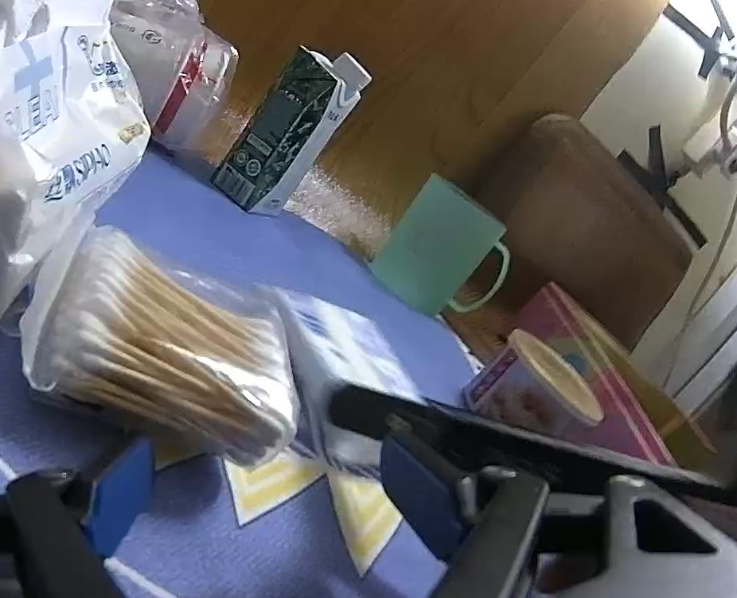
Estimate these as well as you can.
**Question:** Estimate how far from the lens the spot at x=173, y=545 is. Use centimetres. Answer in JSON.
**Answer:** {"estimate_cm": 14.1}

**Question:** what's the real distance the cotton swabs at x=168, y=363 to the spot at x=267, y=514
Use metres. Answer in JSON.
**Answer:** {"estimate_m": 0.062}

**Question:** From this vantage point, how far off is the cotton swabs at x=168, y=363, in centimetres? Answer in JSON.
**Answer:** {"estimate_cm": 14.9}

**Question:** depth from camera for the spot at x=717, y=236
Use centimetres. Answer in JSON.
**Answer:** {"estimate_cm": 71.4}

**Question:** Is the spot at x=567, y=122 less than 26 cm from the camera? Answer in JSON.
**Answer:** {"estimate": false}

